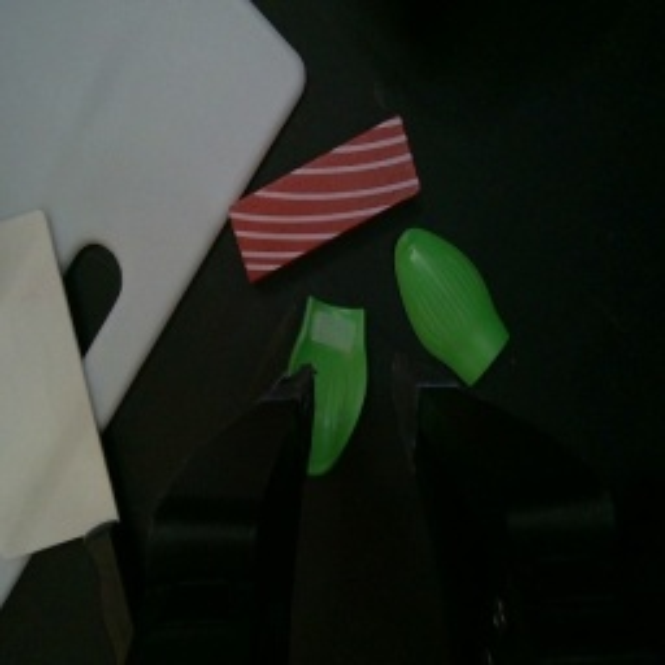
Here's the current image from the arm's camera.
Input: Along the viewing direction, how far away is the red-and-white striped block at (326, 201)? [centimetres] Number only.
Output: 16.3
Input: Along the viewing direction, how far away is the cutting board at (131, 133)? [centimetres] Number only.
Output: 16.7
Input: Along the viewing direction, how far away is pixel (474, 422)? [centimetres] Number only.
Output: 9.5
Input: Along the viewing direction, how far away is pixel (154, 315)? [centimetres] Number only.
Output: 16.9
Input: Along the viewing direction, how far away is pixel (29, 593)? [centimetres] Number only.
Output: 17.7
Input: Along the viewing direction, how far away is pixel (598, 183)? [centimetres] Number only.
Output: 17.2
